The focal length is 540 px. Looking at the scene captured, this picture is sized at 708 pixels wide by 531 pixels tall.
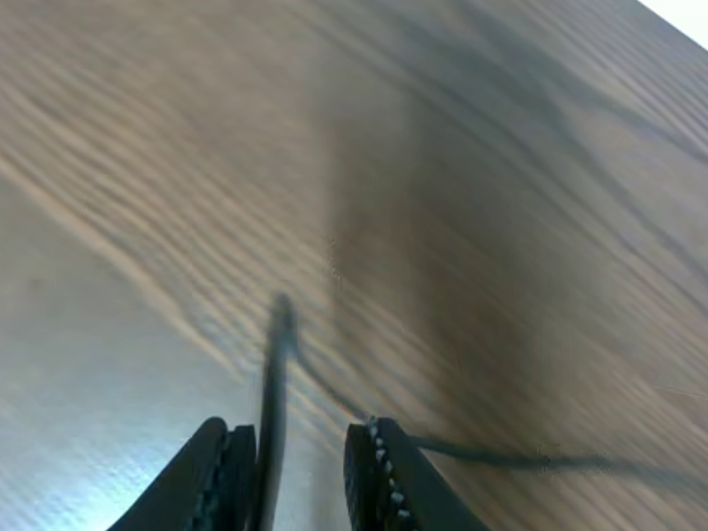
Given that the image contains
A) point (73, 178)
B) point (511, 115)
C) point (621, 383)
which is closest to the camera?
point (73, 178)

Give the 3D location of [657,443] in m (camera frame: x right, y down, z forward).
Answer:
(0.170, 0.100, 0.317)

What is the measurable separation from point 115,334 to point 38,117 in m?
0.138

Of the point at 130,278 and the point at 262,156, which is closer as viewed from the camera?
the point at 130,278

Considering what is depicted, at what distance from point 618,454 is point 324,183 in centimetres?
22.5

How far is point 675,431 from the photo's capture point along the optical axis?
32.0 centimetres

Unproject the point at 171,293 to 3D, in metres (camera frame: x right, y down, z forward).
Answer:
(-0.102, 0.016, 0.289)

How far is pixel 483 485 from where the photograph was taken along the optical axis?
296mm

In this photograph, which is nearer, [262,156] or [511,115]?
[262,156]

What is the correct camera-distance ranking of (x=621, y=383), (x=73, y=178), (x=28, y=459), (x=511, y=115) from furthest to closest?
(x=511, y=115), (x=621, y=383), (x=73, y=178), (x=28, y=459)

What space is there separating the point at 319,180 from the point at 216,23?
0.120 meters

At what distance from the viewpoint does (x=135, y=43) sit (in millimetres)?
314

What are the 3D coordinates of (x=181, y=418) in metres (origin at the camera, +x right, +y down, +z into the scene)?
(-0.092, 0.082, 0.277)

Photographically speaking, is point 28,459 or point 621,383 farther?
point 621,383

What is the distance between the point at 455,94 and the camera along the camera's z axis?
0.340 metres

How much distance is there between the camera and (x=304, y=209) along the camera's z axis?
1.018ft

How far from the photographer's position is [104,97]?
0.304 meters

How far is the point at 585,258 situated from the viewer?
0.332 meters

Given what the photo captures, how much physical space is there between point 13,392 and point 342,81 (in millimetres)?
258

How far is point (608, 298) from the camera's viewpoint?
0.329m

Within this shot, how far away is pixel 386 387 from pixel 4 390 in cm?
20.6

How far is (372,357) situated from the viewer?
0.300m

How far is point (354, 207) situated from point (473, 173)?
77 millimetres
